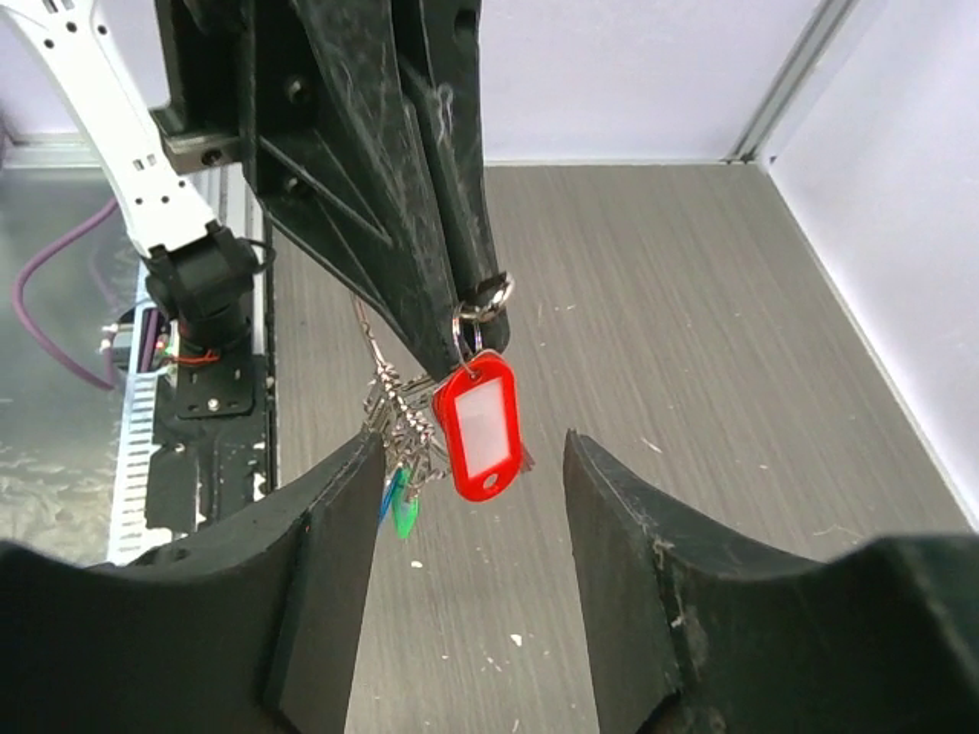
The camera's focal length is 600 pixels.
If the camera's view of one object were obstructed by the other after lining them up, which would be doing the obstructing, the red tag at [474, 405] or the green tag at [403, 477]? the red tag
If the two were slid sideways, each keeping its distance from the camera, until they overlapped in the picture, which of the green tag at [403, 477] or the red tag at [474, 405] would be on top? the red tag
